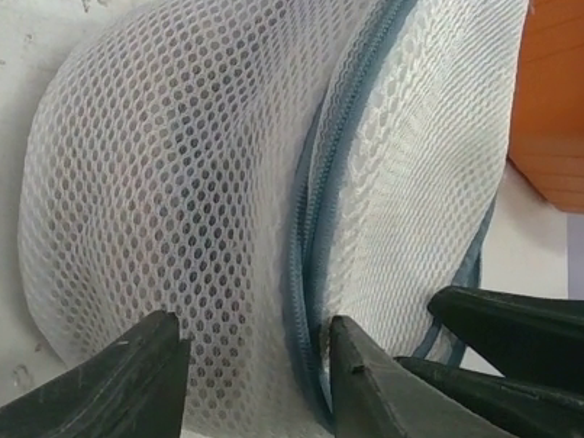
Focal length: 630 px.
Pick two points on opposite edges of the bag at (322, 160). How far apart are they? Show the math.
Actual size ~ 17.8 cm
Opposite edges: (40, 100), (495, 198)
Size in pixels = sqrt((495 - 40)**2 + (198 - 100)**2) = 465 px
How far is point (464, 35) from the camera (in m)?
0.190
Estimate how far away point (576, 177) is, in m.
0.547
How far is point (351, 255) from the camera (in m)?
0.163
